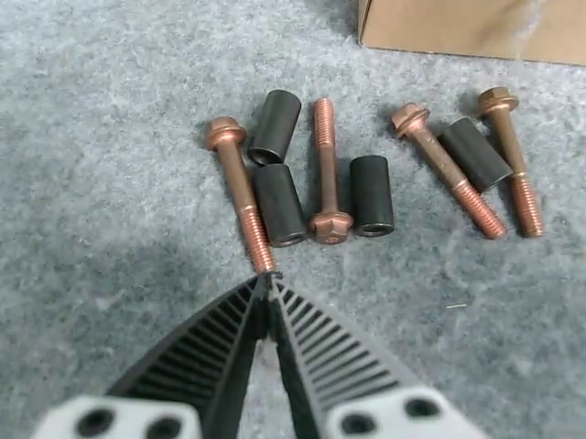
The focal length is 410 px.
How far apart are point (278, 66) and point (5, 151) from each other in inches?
5.49

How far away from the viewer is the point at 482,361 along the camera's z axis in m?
0.17

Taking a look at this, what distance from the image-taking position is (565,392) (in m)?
0.17

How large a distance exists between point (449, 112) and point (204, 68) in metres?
0.13

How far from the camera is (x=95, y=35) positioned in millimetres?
220

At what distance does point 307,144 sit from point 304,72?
42 millimetres

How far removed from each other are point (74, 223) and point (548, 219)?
0.22m

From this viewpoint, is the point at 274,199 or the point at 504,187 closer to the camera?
the point at 274,199

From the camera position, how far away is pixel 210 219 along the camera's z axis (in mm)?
189

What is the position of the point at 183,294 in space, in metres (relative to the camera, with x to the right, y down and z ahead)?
(-0.047, 0.032, 0.177)

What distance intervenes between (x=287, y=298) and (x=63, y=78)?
17.8cm

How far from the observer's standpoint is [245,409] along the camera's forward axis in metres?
0.16

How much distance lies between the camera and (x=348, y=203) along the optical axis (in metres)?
0.19

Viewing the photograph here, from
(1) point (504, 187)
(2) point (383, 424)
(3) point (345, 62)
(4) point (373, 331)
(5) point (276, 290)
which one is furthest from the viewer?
(3) point (345, 62)

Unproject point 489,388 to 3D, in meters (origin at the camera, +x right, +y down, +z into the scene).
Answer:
(0.080, 0.069, 0.169)

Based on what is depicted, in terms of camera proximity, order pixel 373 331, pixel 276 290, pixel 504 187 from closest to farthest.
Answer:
pixel 276 290
pixel 373 331
pixel 504 187

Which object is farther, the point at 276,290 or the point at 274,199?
the point at 274,199

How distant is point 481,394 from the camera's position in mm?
168

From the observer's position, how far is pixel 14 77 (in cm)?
21.0

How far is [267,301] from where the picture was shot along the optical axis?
4.72 inches

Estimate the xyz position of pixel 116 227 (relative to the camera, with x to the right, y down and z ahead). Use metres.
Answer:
(-0.080, 0.004, 0.186)

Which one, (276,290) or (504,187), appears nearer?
(276,290)

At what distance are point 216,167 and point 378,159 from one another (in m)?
0.08
